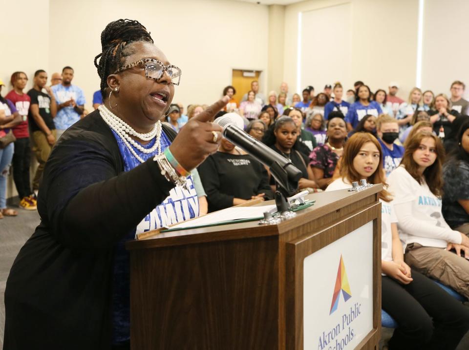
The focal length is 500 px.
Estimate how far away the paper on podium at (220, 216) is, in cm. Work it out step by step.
Edge pixels: (167, 226), (274, 212)
True size parallel to the image plane ≈ 25.3 cm
Size in pixels = sqrt((274 - 167)^2 + (226 - 212)^2) = 108 px
Distance from the camera = focal length * true size / size in pixels = 500 * 25.3 / 108 = 117.1 cm
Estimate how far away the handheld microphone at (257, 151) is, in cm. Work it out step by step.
Edge pixels: (221, 116), (297, 191)
True size parallel to the image plane ≈ 21.4 cm
Size in pixels = sqrt((297 - 221)^2 + (191 - 116)^2) = 107 px
Distance from the camera = focal length * true size / size in pixels = 500 * 21.4 / 107 = 100.0 cm
